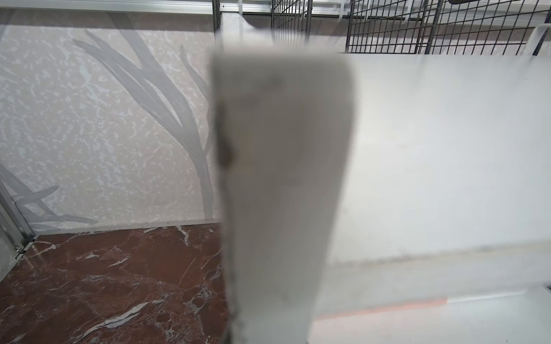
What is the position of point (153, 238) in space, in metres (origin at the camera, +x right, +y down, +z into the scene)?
(-0.253, 0.129, 0.483)

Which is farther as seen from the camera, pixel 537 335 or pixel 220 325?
pixel 220 325

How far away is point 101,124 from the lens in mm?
421

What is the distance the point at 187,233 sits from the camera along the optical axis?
0.50 m

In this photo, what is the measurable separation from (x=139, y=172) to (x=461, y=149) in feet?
1.72

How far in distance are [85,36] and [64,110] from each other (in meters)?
0.12

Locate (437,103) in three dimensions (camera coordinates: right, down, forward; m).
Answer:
(0.066, -0.026, 0.104)

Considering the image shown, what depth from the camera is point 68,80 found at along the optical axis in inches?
14.87

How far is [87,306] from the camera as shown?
0.36m

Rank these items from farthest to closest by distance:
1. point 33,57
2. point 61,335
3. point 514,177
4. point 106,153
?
point 106,153 > point 33,57 > point 61,335 > point 514,177

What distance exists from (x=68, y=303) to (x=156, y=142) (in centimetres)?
28.6

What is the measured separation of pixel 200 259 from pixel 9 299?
30.3 centimetres

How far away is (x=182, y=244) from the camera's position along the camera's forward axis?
0.48 metres

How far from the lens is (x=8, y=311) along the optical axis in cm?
34.6

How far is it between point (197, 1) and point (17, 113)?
347 millimetres

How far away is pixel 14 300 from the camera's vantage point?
1.181 feet

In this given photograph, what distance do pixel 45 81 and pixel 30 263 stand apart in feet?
1.01

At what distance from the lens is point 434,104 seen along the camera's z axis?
0.10 metres

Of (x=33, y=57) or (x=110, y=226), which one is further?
(x=110, y=226)

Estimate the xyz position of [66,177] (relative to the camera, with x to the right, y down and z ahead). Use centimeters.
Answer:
(-41.1, 1.0, 45.1)

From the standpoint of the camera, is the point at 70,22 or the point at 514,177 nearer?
the point at 514,177

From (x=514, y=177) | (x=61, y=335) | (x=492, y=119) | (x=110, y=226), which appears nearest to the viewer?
(x=514, y=177)

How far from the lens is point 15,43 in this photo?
341 millimetres
